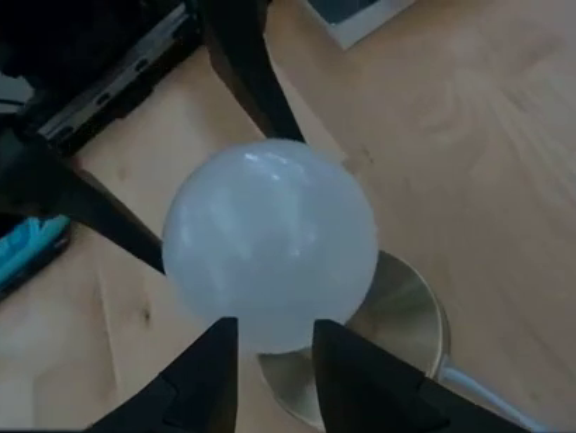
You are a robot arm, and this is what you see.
Along the gripper's pointing direction, the lightbulb lies ahead of the fingertips by 1.3 centimeters.
The tool-frame vertical offset from the gripper line to the lightbulb comes out to 2.0 centimeters up.
